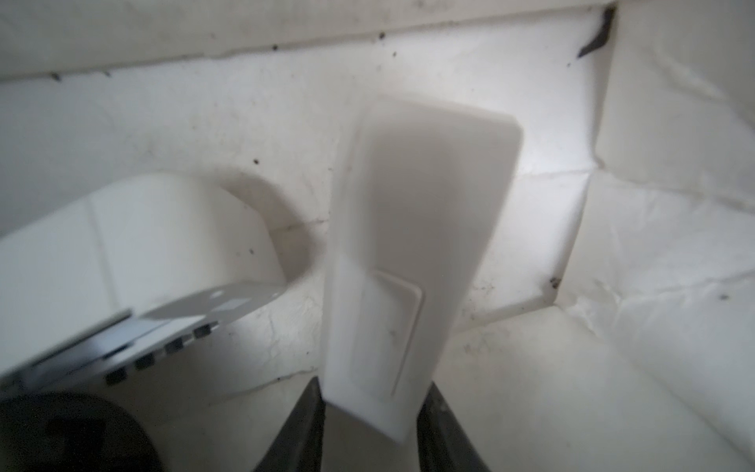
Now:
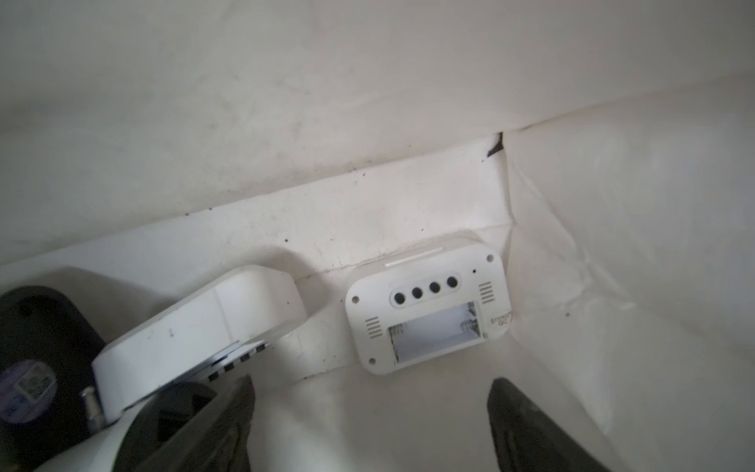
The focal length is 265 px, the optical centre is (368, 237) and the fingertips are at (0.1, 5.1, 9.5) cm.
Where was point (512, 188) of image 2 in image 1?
[609, 110]
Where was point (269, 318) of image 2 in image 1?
[207, 269]
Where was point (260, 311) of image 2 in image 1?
[188, 254]
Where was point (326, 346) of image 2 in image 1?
[311, 333]
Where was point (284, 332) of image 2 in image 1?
[246, 308]
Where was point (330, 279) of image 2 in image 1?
[323, 233]
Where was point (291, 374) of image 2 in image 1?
[258, 373]
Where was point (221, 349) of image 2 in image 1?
[103, 325]
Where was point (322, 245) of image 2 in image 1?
[315, 177]
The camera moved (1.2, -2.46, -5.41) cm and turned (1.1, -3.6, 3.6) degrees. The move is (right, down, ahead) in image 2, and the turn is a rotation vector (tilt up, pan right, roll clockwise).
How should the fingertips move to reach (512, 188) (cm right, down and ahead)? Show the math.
In image 1: (609, 110)
Lens distortion: small
Corrected for the turn = (609, 110) rotated by (-1.1, 3.6, -3.6) degrees = (630, 93)
Shift in x = 630 - 512 = 118 px
Pixels from centre = 630 - 368 = 262 px
Depth = (focal length * move right - pixels from centre * move ahead) / shift = (265 * 1.2 - 262 * (-5.41)) / 118 = (318 - (-1417.42)) / 118 = 1735.42 / 118 = 14.7 cm
Right of the camera: about 8.0 cm
Down from the camera: about -2.5 cm
Offset = (right, down, depth) - fingertips = (8.0, -2.5, 14.7) - (0.1, 5.1, 9.5) = (7.9, -7.6, 5.2) cm
Between the fingers? no
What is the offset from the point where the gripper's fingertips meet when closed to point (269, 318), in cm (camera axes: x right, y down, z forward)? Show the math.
In image 1: (207, 269)
Lens distortion: small, but non-square pixels can throw off triangulation
Estimated depth: about 11.4 cm
Right of the camera: about -4.3 cm
Down from the camera: about 3.2 cm
Offset = (right, down, depth) - fingertips = (-4.3, 3.2, 11.4) - (0.1, 5.1, 9.5) = (-4.4, -1.9, 1.9) cm
Between the fingers? no
